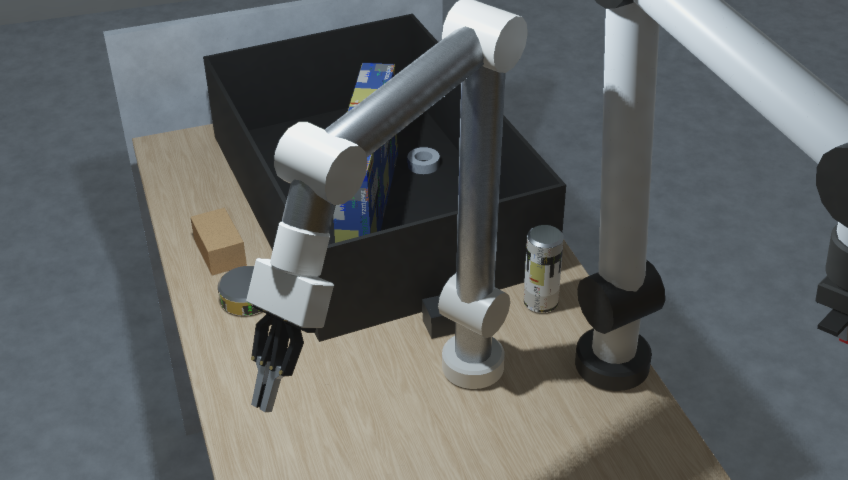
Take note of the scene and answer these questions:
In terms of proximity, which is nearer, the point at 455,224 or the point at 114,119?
the point at 455,224

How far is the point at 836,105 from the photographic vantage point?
3.619 ft

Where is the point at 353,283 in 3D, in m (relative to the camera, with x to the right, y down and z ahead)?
(-0.102, 0.063, 1.656)

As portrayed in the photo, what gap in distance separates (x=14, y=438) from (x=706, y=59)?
212.5 centimetres

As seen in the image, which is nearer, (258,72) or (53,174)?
(258,72)

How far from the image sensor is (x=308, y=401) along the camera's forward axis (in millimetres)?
1603

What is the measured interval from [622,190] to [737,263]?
192.5cm

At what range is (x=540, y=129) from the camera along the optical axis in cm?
380.9

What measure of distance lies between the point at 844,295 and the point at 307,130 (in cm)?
56.9

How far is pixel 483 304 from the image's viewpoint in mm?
1532

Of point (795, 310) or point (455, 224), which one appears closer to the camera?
point (455, 224)

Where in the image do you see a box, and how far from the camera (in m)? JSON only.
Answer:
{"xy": [218, 241], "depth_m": 1.807}

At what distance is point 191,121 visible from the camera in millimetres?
2263

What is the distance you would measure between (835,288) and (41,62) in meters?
3.619

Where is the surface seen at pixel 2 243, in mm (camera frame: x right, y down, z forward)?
(-1232, 10, 3361)

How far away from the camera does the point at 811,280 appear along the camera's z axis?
319.2cm

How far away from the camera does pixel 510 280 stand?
178.2 cm

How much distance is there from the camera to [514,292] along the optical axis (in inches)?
70.06
